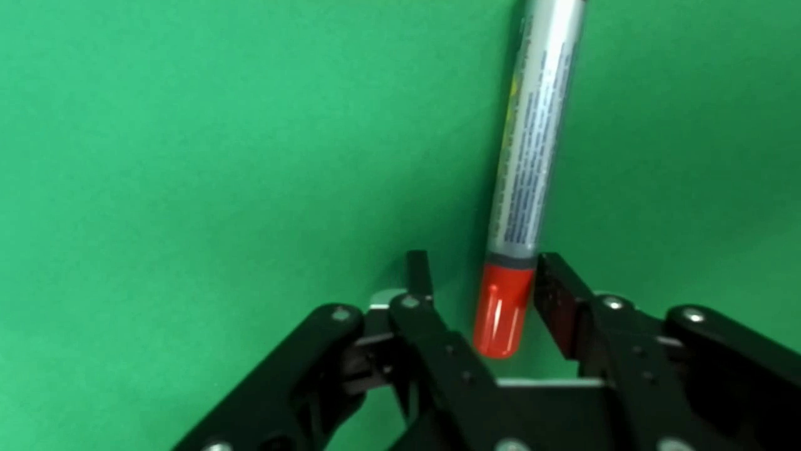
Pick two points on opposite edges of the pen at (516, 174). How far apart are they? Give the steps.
True size: about 1.7 cm
Edge pixels: (497, 171), (547, 180)
Apparent size = sqrt((547 - 497)^2 + (180 - 171)^2) = 51 px
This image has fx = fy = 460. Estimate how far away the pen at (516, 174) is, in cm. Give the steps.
Distance = focal length * true size / apparent size = 460 * 1.7 / 51 = 15.3 cm
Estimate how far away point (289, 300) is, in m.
0.177
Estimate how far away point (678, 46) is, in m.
0.158
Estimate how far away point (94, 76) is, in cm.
15.6
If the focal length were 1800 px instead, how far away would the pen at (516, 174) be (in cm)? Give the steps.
Distance = focal length * true size / apparent size = 1800 * 1.7 / 51 = 60.0 cm
